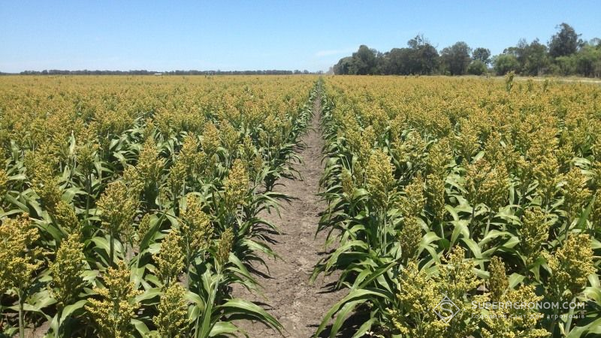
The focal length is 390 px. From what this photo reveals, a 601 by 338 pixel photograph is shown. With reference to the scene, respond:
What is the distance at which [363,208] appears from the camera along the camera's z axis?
6.01m

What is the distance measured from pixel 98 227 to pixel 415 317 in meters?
3.62

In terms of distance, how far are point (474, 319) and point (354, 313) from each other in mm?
2485

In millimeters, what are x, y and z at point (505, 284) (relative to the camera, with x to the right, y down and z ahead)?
(1331, 750, 2555)

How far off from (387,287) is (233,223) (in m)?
2.48

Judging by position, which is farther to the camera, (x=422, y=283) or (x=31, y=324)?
(x=31, y=324)

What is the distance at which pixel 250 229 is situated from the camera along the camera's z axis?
6383 mm

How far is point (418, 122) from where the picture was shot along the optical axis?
9836 mm

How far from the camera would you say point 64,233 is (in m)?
3.95

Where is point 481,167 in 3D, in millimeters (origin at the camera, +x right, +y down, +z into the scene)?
(1951, -20, 4242)

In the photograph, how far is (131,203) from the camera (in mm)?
3387

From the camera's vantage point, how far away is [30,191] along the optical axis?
5457 mm

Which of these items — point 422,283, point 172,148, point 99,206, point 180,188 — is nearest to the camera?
point 422,283

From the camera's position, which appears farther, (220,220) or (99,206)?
(220,220)

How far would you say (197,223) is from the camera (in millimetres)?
3143

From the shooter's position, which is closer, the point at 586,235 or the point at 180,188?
the point at 586,235

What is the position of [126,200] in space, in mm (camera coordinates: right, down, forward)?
(-1518, 272, 3430)

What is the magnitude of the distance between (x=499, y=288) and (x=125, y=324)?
232 cm

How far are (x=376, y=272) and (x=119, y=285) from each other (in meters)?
2.12

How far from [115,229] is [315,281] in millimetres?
2945

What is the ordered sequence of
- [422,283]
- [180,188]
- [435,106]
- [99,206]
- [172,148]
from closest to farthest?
[422,283]
[99,206]
[180,188]
[172,148]
[435,106]

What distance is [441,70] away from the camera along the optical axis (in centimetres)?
7650

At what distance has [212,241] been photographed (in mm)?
4637
